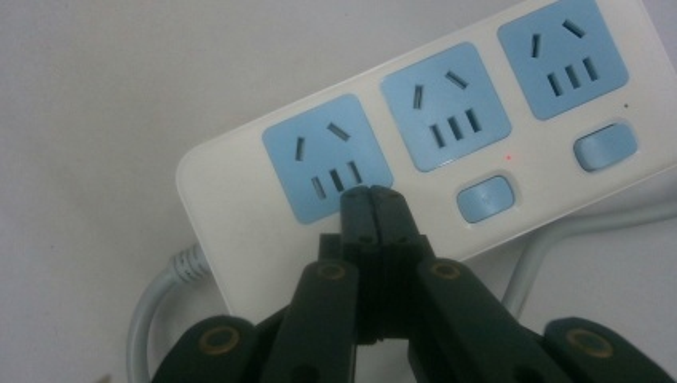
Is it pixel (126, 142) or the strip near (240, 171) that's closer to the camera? The strip near (240, 171).
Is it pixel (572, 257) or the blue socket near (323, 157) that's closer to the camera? The blue socket near (323, 157).
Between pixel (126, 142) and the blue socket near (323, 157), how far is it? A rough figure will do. 9 centimeters.
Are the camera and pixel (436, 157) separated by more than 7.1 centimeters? Yes.
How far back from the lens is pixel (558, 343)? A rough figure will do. 5 centimeters.
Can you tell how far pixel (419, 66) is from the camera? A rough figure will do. 11 centimeters.
